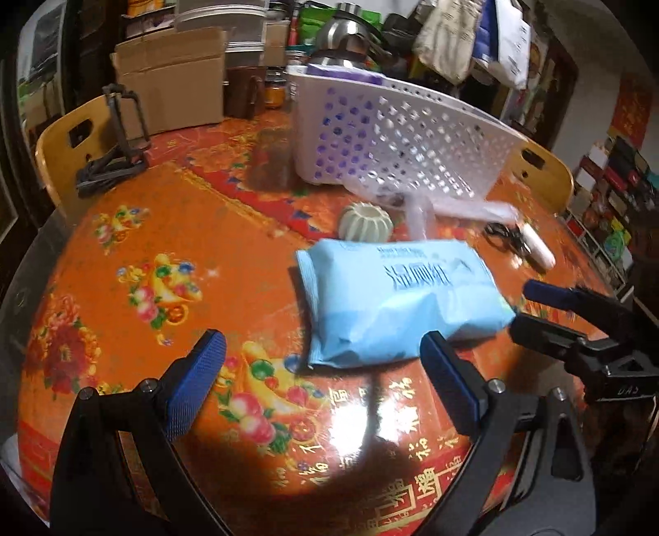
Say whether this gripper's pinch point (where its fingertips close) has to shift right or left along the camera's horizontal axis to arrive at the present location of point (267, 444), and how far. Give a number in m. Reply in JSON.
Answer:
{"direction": "left", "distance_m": 0.029}

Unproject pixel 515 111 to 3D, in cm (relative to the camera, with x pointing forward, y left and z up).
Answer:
(148.6, -174.7, 135.4)

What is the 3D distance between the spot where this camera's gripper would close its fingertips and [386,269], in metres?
0.051

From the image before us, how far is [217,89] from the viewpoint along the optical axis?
0.353 meters

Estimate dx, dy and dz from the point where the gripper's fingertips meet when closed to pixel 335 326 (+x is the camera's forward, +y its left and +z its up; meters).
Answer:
(-0.005, -0.006, 0.001)

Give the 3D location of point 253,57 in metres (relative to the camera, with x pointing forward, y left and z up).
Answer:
(0.452, 0.167, 0.491)

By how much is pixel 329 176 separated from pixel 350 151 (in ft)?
0.118

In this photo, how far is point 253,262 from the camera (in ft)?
0.623

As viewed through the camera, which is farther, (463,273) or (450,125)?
(450,125)

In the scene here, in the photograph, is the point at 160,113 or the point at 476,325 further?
the point at 160,113

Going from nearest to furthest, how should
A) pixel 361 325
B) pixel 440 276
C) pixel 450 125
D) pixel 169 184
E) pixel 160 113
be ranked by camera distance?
1. pixel 361 325
2. pixel 440 276
3. pixel 450 125
4. pixel 169 184
5. pixel 160 113

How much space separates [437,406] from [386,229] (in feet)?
0.437

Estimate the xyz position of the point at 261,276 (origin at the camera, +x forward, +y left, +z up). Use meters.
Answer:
(0.182, 0.045, -0.012)

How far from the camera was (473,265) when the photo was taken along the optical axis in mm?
163

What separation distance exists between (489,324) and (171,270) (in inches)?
9.16

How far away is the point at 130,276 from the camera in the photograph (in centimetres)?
16.1

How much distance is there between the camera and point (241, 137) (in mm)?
364

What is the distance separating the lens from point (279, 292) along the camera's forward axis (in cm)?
17.5

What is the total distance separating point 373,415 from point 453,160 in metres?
0.263

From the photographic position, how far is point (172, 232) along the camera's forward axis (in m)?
0.200

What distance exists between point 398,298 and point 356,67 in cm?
49.0

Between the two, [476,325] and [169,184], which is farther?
[169,184]

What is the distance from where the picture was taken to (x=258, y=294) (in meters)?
0.171

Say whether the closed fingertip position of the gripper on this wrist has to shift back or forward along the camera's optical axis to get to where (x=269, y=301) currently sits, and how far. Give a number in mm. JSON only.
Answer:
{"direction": "forward", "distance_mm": 39}

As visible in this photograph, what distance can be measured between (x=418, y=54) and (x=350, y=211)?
94.6 centimetres

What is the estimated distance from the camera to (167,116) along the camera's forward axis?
1.154 ft

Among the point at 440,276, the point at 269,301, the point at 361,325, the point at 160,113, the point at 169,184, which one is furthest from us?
the point at 160,113
